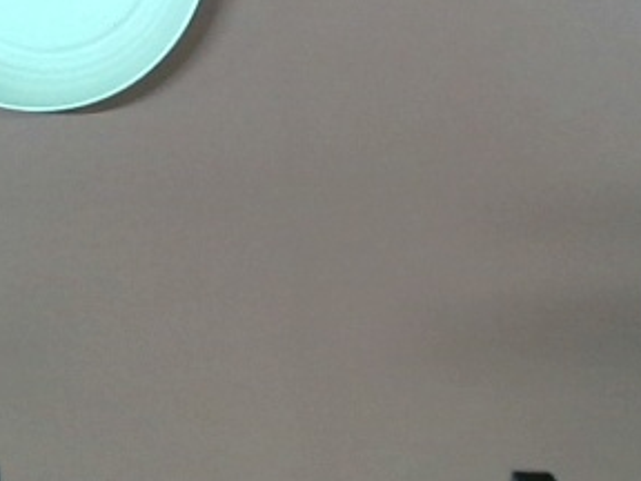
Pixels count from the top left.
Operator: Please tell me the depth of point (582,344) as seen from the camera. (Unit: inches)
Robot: 23.7
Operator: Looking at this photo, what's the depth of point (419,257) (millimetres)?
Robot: 590
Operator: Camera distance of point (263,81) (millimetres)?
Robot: 564
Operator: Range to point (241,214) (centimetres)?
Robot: 58.5
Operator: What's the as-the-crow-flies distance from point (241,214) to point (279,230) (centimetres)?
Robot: 2.8
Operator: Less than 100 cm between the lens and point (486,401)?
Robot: Yes.
